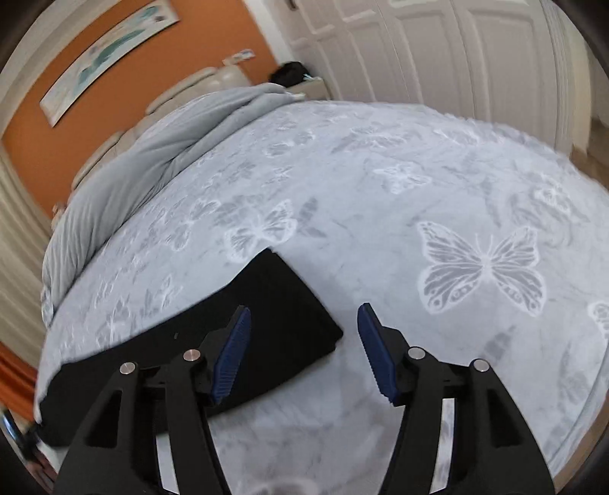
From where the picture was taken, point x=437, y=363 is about 66 mm away.
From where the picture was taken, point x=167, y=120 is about 1103 mm away.
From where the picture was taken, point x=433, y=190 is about 220 mm away.
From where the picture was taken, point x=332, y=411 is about 127 mm away.
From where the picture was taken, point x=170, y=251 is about 373 mm away.
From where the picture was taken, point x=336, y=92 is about 1454 mm away.
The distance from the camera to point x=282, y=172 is 382 mm.
